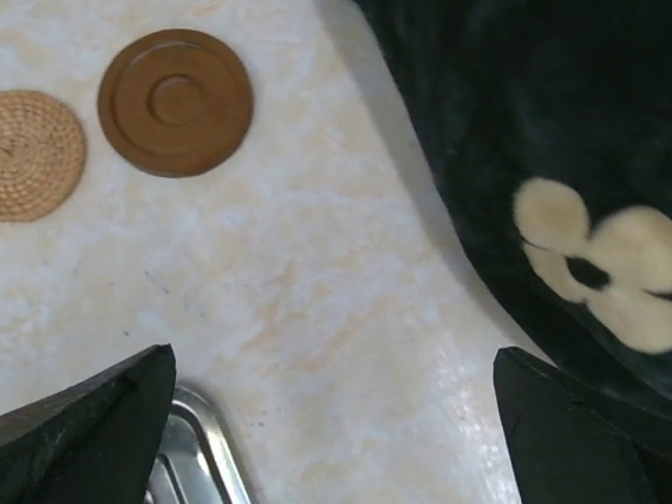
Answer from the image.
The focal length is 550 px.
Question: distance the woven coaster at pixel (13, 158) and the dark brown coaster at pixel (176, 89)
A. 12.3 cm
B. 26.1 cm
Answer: A

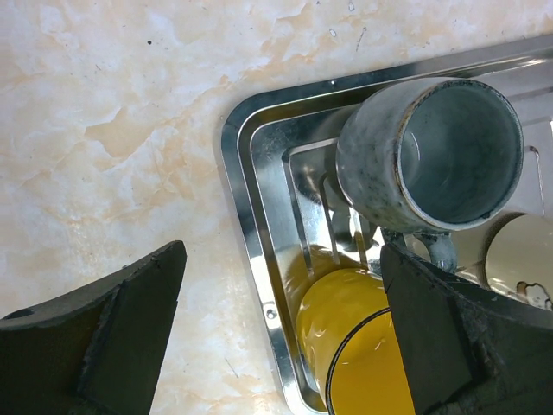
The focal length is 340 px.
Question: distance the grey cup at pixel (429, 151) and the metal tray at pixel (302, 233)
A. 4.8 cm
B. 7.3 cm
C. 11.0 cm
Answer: C

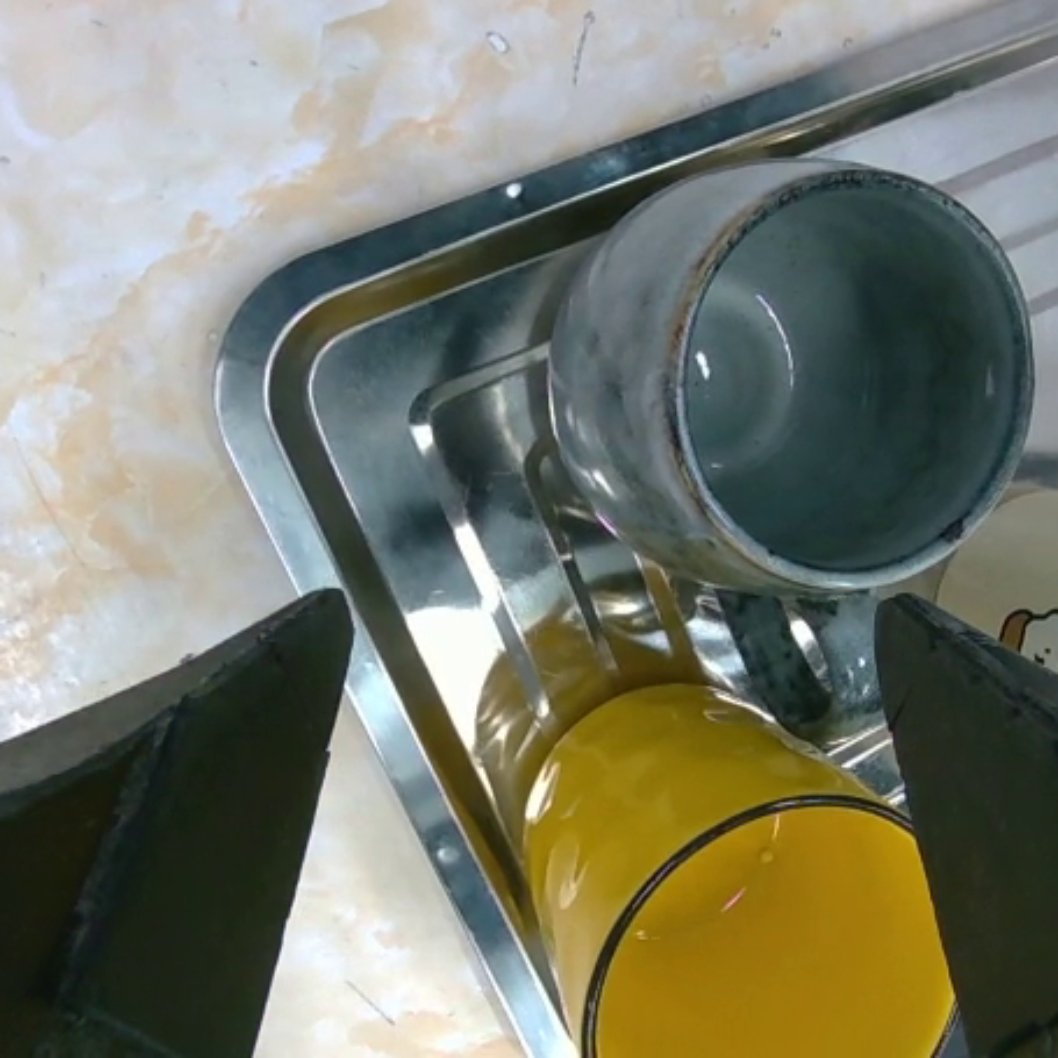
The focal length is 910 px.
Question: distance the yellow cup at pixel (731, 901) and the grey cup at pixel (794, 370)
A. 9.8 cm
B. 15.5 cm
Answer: B

